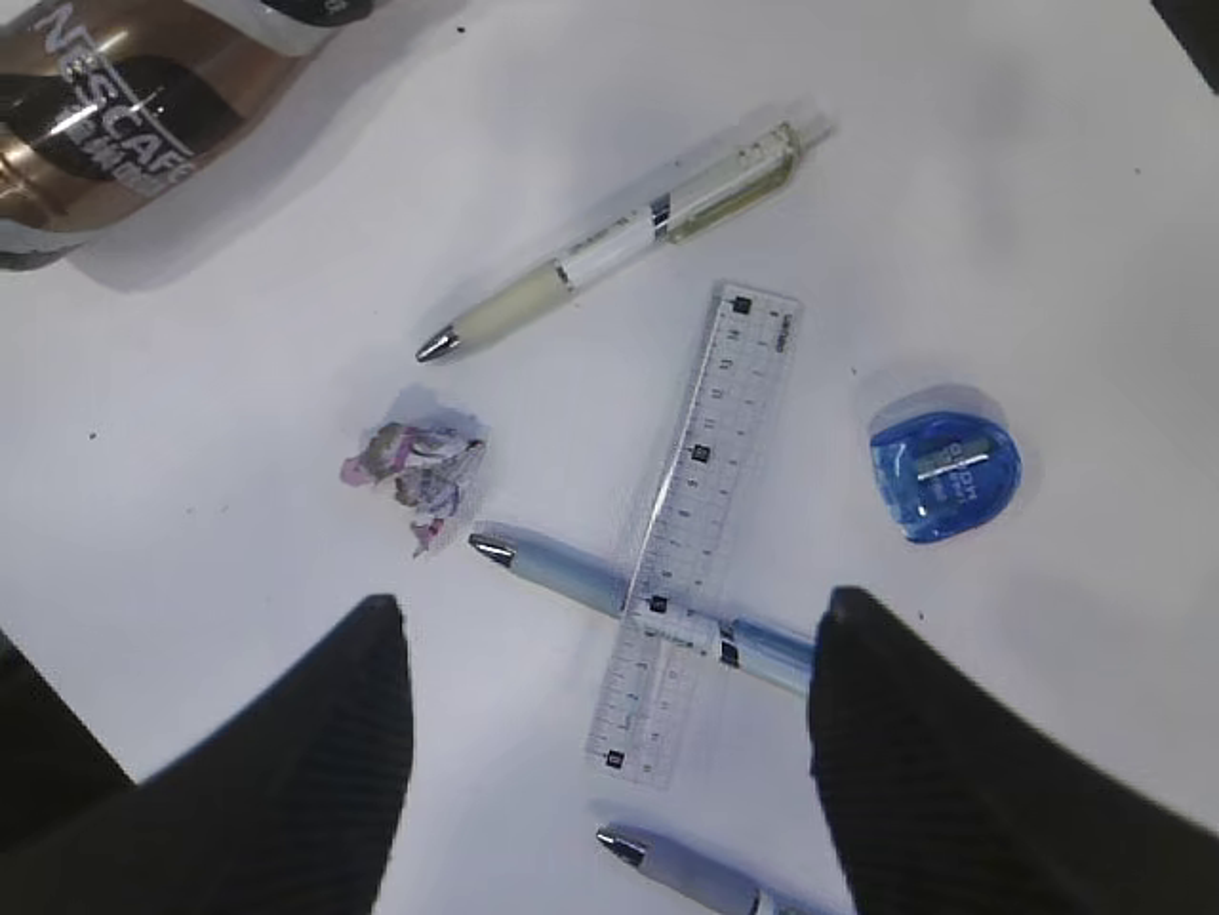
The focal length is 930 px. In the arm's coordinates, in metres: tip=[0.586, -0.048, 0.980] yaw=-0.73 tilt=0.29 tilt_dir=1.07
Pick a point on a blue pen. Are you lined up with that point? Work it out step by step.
Blue pen: pixel (555, 565)
Where the gripper would land: (631, 416)
Gap right in the image ≈ -0.025 m
Gap up in the image ≈ -0.047 m
Image right, in the arm's axes = (cos(yaw), sin(yaw)) = (cos(-0.73), sin(-0.73)) = (0.745, -0.667)
Image up, in the arm's axes = (-sin(yaw), cos(yaw)) = (0.667, 0.745)
Move = gap right × image right + gap up × image up = -0.025 × (0.745, -0.667) + (-0.047) × (0.667, 0.745) = (-0.050, -0.018) m
New position = tip + move = (0.586, -0.048) + (-0.050, -0.018) = (0.536, -0.066) m
Distance to move = √((-0.050)² + (-0.018)²) = 0.053 m
Lined up (within 0.02 m)? 0.053 ≥ 0.02, so no
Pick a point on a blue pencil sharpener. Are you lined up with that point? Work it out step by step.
Blue pencil sharpener: pixel (943, 467)
Where the gripper would land: (631, 416)
Gap right in the image ≈ 0.095 m
Gap up in the image ≈ -0.013 m
Image right, in the arm's axes = (cos(yaw), sin(yaw)) = (cos(-0.73), sin(-0.73)) = (0.745, -0.667)
Image up, in the arm's axes = (-sin(yaw), cos(yaw)) = (0.667, 0.745)
Move = gap right × image right + gap up × image up = 0.095 × (0.745, -0.667) + (-0.013) × (0.667, 0.745) = (0.062, -0.073) m
New position = tip + move = (0.586, -0.048) + (0.062, -0.073) = (0.648, -0.121) m
Distance to move = √(0.062² + (-0.073)²) = 0.096 m
Lined up (within 0.02 m)? 0.096 ≥ 0.02, so no
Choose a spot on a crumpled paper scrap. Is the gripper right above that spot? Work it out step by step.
Crumpled paper scrap: pixel (414, 464)
Where the gripper would land: (631, 416)
Gap right in the image ≈ -0.067 m
Gap up in the image ≈ -0.012 m
Image right, in the arm's axes = (cos(yaw), sin(yaw)) = (cos(-0.73), sin(-0.73)) = (0.745, -0.667)
Image up, in the arm's axes = (-sin(yaw), cos(yaw)) = (0.667, 0.745)
Move = gap right × image right + gap up × image up = -0.067 × (0.745, -0.667) + (-0.012) × (0.667, 0.745) = (-0.058, 0.036) m
New position = tip + move = (0.586, -0.048) + (-0.058, 0.036) = (0.528, -0.012) m
Distance to move = √((-0.058)² + 0.036²) = 0.068 m
Lined up (within 0.02 m)? 0.068 ≥ 0.02, so no
